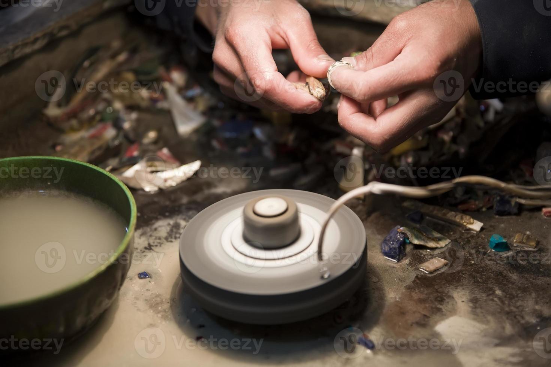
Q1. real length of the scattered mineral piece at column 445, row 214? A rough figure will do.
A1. 74 millimetres

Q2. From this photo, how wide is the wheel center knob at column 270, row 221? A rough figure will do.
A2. 43 millimetres

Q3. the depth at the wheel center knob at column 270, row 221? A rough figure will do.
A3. 575 millimetres

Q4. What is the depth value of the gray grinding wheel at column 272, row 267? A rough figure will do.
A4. 578 millimetres

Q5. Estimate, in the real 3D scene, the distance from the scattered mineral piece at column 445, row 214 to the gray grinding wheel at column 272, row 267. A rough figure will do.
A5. 196 millimetres

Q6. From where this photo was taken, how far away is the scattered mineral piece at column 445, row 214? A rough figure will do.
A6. 690 millimetres

